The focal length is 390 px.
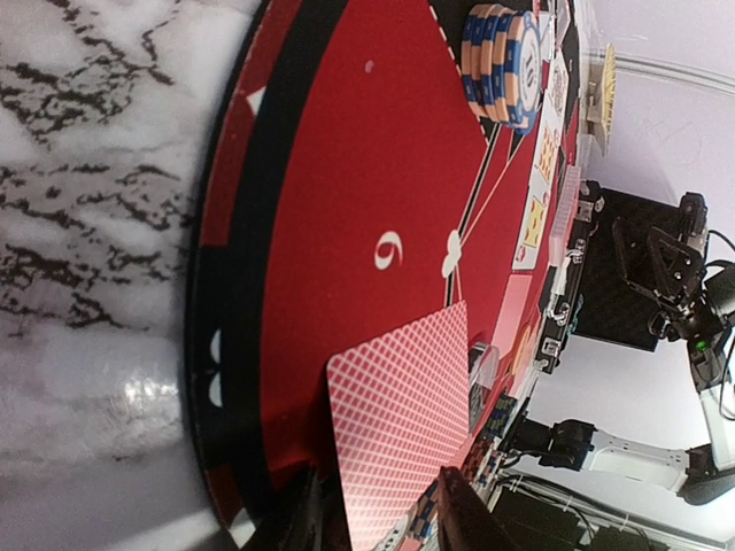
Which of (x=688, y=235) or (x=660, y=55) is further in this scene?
(x=660, y=55)

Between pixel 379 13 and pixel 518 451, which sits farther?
pixel 518 451

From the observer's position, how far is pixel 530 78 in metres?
0.11

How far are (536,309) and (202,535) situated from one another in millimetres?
381

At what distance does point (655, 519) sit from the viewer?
0.66 m

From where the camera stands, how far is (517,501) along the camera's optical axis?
84.3cm

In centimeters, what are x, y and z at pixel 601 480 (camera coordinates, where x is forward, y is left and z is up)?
(74.4, -54.5, -47.4)

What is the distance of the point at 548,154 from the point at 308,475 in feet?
0.82

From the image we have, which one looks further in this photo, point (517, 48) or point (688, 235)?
point (688, 235)

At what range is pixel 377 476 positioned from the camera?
0.336 ft

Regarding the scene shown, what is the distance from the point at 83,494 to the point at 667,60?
3.147ft

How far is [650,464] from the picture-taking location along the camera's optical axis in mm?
493

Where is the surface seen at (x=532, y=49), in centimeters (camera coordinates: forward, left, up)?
(10.4, -5.2, 7.7)

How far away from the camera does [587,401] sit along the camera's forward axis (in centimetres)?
77.3

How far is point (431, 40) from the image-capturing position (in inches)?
3.33

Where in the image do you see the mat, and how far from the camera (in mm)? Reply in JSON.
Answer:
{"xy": [345, 172], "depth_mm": 73}

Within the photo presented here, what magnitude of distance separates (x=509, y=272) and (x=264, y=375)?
0.580 ft

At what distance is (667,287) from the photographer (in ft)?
1.11
